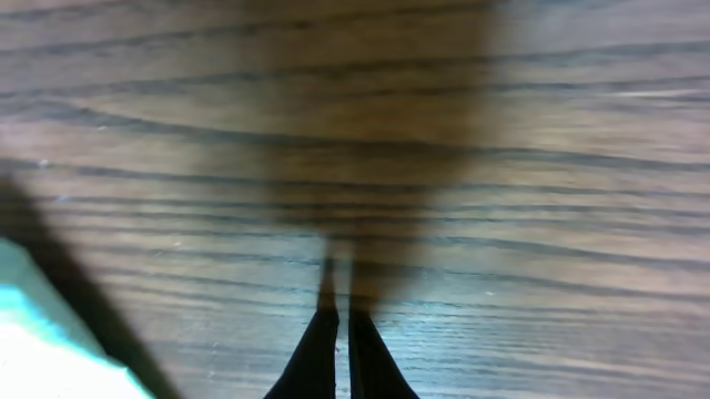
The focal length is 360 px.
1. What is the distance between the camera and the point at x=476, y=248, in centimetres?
8.1
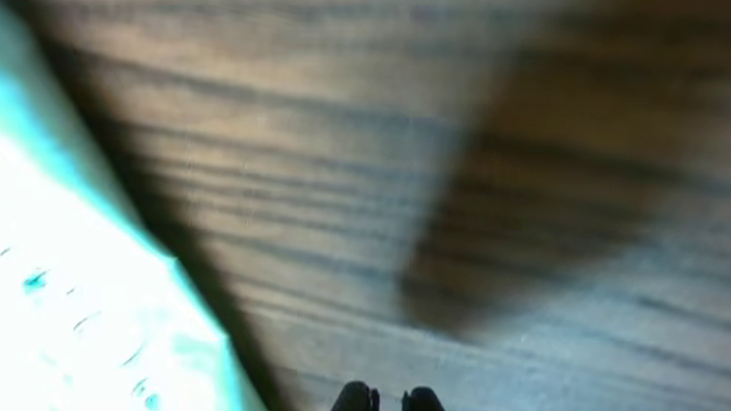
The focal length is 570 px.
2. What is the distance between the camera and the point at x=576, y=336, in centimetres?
9.1
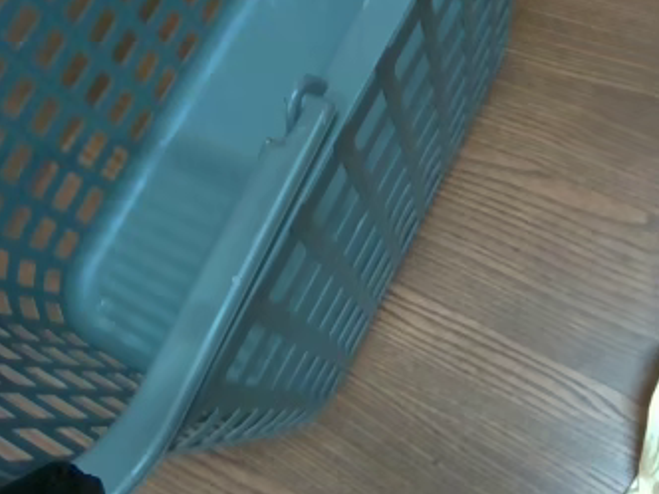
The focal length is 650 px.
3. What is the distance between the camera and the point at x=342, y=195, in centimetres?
26.1
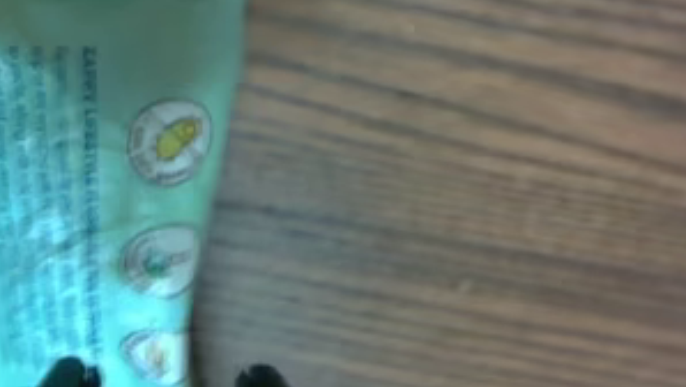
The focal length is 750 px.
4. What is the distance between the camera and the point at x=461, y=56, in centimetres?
13.0
